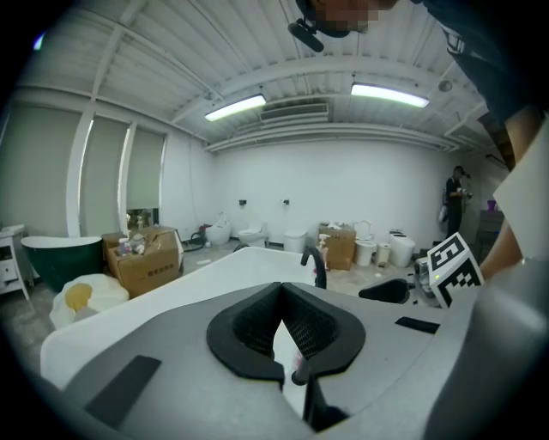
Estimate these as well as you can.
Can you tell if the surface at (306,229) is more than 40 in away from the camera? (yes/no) yes
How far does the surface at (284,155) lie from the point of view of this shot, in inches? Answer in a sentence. The surface at (284,155) has a depth from the camera of 108.0 in.
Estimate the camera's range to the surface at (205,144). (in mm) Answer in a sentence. The distance from the camera to the surface at (205,144) is 2924 mm.
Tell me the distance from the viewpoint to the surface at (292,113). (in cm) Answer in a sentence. The range from the camera to the surface at (292,113) is 189.1 cm.
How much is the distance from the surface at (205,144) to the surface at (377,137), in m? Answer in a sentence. The direct distance between the surface at (205,144) and the surface at (377,137) works out to 4.040 m.
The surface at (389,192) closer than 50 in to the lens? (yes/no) no
